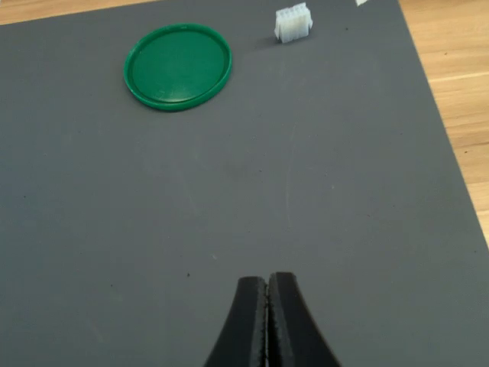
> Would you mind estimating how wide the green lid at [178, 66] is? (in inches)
3.5 in or so.
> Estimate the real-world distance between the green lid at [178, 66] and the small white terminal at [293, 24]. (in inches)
approx 3.9 in
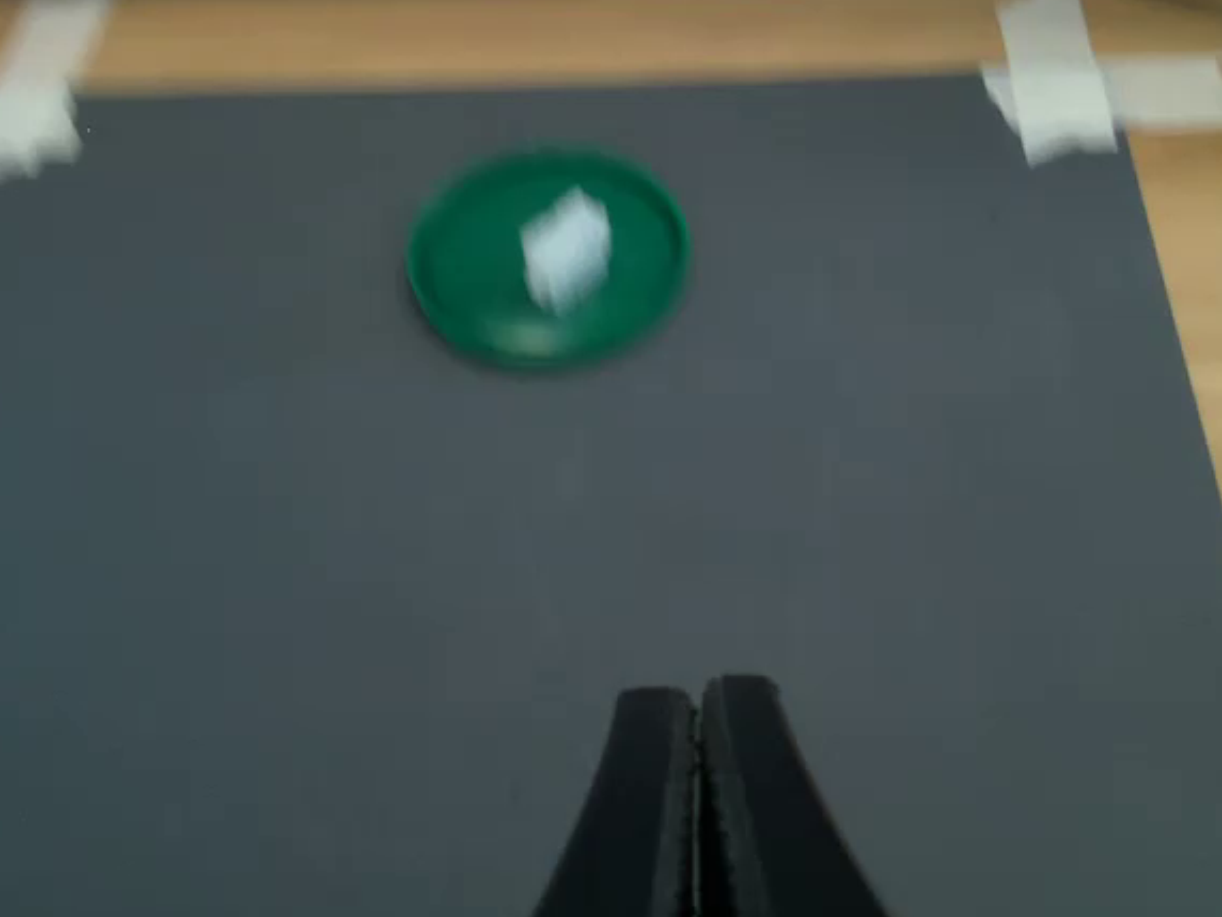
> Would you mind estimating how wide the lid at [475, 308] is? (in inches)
3.5 in or so.
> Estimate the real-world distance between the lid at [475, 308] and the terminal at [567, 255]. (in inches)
approx 1.4 in
